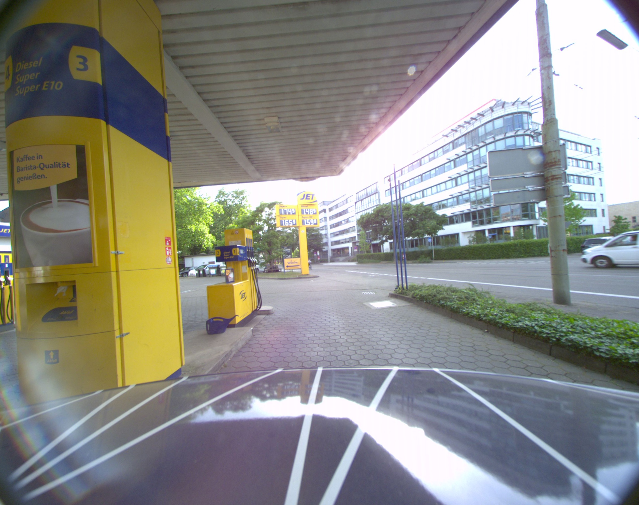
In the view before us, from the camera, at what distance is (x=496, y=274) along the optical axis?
14370 millimetres

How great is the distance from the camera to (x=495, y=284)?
1072cm

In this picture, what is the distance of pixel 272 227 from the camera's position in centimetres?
2595

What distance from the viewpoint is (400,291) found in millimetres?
8151

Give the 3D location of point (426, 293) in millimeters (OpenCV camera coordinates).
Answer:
(3361, 1224, 7134)

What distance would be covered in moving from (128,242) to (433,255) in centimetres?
3575

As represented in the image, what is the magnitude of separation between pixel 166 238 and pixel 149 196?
491 mm

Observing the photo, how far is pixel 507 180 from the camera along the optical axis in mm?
6277

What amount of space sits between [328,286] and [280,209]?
386 inches

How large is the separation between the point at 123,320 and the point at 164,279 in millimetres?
646

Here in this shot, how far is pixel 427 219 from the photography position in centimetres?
3038

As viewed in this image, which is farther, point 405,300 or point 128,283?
point 405,300

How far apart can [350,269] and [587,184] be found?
5214 cm

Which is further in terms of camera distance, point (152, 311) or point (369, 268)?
point (369, 268)

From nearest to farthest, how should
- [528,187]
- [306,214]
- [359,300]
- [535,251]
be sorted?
[528,187], [359,300], [306,214], [535,251]

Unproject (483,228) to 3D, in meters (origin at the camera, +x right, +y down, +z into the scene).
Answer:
(24.55, -3.96, 33.93)

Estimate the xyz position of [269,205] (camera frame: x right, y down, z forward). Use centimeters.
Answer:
(-601, -585, 2633)

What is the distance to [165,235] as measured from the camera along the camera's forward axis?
2624 millimetres

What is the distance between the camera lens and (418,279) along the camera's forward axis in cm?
1481

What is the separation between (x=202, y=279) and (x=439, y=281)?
2260cm

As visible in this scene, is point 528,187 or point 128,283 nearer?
point 128,283

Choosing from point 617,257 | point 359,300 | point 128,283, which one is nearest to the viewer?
point 128,283

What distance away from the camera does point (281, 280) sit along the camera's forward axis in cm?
1900
